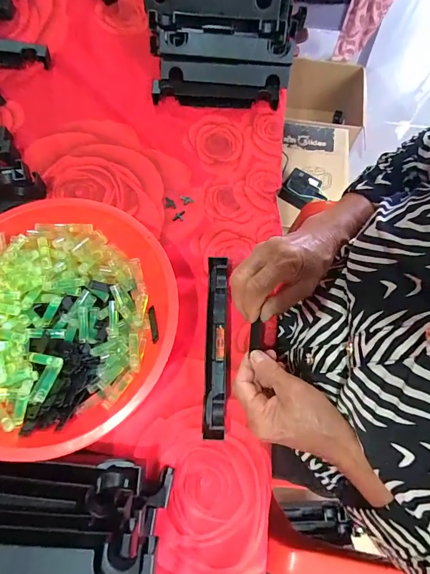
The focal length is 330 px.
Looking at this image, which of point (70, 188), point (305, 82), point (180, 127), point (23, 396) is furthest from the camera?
point (305, 82)

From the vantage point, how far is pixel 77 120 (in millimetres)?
505

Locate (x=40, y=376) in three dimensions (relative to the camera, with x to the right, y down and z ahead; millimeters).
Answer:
(-176, 89, 350)

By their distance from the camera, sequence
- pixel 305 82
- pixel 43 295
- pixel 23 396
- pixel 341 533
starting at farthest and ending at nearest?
pixel 305 82 → pixel 341 533 → pixel 43 295 → pixel 23 396

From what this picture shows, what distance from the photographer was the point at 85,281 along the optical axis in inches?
15.09

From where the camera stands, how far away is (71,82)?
20.41 inches

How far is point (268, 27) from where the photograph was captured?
452 millimetres

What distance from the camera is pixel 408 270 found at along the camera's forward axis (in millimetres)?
228

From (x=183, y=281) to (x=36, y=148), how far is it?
304 millimetres

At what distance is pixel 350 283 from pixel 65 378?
0.294 meters

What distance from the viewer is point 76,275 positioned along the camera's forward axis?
37.9 cm

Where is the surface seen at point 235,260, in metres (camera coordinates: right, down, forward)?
(0.028, -0.035, 0.433)

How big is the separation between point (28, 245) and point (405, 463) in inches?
15.59

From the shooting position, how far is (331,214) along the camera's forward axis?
0.361 metres

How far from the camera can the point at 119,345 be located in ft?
1.214

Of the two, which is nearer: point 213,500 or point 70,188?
point 213,500

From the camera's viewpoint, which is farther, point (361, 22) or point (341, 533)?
point (361, 22)

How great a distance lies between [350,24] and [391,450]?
1076mm

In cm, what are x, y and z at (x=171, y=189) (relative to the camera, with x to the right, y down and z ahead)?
(-6.2, -13.9, 46.3)

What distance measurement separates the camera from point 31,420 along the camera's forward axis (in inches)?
13.25

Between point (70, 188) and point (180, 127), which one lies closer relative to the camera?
point (70, 188)

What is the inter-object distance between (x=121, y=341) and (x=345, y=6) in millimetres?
1017

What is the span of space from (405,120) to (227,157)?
2224mm
